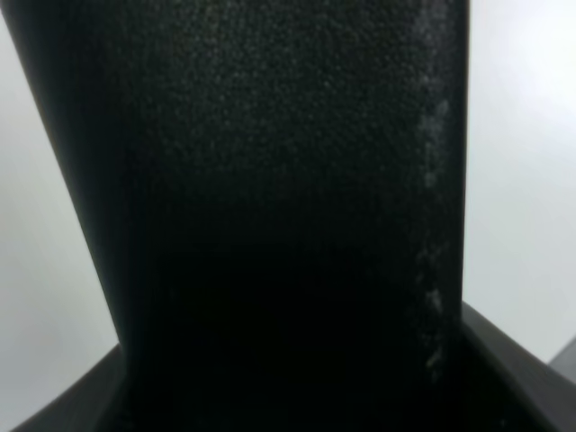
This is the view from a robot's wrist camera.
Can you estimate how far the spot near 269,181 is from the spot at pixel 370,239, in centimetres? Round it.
2 cm
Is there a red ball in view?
No, there is no red ball in view.
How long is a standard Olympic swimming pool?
A standard Olympic swimming pool is 50 metres long.
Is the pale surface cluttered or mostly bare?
Mostly bare
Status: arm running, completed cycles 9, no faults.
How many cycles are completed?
9 cycles
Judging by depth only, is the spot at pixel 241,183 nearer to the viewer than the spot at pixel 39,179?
Yes
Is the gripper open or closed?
Can't tell from this view
